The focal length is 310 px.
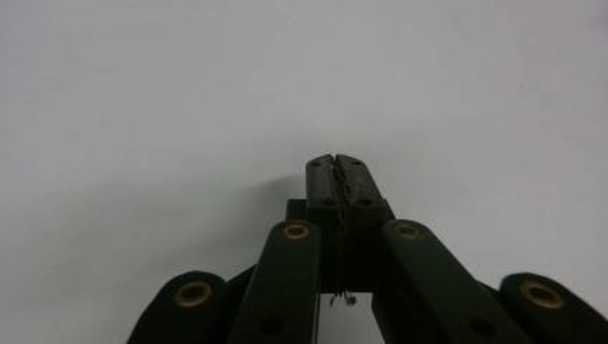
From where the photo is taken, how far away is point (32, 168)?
0.419ft

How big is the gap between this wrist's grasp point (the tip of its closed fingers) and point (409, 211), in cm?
3.8

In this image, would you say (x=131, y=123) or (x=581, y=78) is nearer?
(x=131, y=123)

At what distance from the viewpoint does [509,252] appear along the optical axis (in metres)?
0.12

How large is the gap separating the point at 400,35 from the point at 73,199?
17.9 centimetres

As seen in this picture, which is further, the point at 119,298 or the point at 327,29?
the point at 327,29

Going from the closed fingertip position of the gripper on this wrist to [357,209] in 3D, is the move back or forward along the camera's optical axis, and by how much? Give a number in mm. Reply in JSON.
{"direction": "back", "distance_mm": 35}

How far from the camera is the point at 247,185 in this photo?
130 mm

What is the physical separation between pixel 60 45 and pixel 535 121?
24.4cm

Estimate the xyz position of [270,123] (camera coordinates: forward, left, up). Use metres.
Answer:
(0.144, 0.016, 0.022)

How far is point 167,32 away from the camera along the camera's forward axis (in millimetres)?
168

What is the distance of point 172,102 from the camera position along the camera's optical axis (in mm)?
147

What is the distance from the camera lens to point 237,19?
0.18 metres

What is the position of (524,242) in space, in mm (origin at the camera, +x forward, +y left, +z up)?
(124, -89, -28)

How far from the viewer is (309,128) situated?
0.474 feet

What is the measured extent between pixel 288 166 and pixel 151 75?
85 mm

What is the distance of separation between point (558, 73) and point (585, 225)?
89 millimetres

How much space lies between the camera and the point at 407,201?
130 mm

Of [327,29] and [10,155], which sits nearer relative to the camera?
[10,155]

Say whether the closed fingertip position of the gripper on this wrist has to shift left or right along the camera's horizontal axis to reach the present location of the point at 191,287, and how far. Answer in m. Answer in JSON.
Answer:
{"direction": "left", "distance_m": 0.032}

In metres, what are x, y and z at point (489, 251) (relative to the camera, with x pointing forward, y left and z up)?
(0.122, -0.073, -0.031)

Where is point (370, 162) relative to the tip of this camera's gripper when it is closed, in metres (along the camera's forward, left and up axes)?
(0.024, -0.020, 0.012)

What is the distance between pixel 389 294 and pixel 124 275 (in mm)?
94

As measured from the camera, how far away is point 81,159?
131mm

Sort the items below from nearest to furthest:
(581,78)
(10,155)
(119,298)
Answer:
(119,298) < (10,155) < (581,78)

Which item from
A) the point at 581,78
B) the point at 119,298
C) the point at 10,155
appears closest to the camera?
the point at 119,298

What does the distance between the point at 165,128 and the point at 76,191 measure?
43 millimetres
